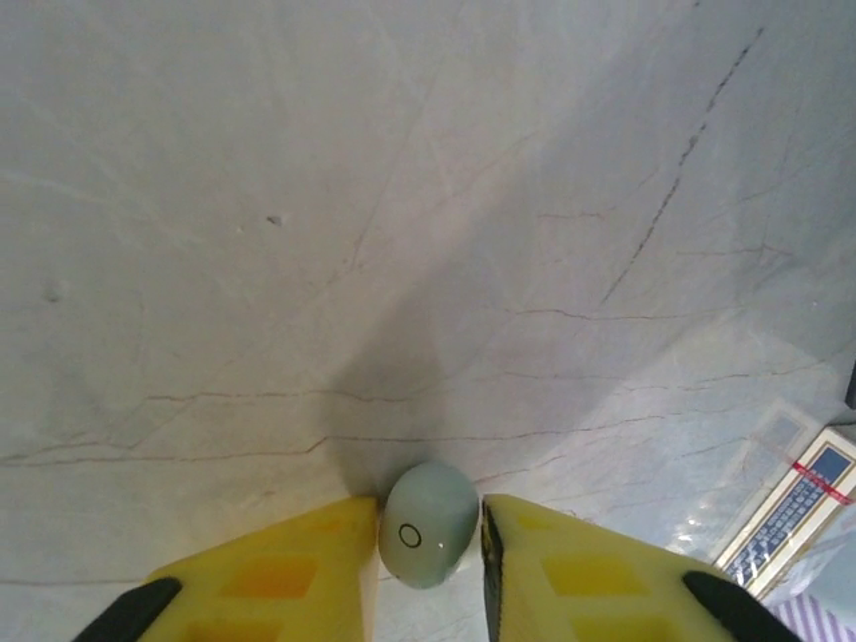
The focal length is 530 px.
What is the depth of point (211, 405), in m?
0.066
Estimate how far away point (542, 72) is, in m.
0.063
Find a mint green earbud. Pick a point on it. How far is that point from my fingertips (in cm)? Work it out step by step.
Where the fingertips would meet: pixel (430, 521), depth ≈ 9.3 cm
Mint green earbud: pixel (428, 524), depth ≈ 8.0 cm
Forward = object depth − fingertip depth = 8.0 − 9.3 = -1.3 cm
Right of the fingertips ≈ 0.0 cm
Down from the fingertips ≈ -0.4 cm
Distance = √(forward² + right² + down²) = √((-1.3)² + 0.0² + (-0.4)²) = 1.4 cm
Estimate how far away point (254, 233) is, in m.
0.057
